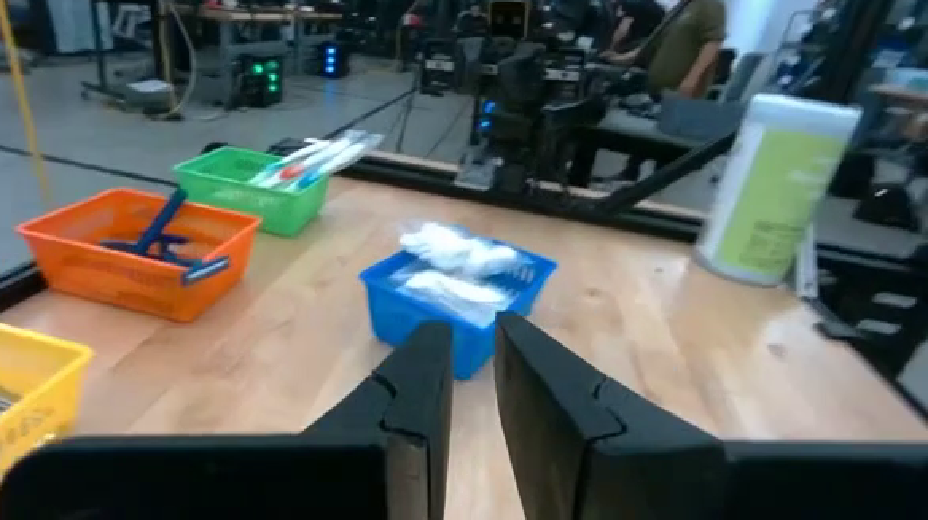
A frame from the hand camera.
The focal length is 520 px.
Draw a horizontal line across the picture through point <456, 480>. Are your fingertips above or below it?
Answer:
Above
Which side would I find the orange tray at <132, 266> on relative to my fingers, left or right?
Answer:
Left
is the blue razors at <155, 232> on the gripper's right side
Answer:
No
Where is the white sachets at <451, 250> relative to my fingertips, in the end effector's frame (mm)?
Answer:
Right by 11 millimeters, down by 91 millimeters and forward by 280 millimeters
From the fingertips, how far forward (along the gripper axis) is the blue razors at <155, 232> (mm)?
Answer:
Approximately 321 millimeters
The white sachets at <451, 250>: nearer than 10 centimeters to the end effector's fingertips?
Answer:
No
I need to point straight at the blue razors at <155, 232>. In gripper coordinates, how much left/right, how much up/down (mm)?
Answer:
Left by 243 millimeters and down by 91 millimeters
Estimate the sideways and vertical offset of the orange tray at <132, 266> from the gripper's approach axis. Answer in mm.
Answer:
Left by 223 millimeters and down by 91 millimeters
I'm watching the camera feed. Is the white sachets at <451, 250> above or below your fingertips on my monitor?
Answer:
Above
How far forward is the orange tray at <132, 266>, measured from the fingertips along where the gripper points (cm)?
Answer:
Approximately 24.8 centimeters
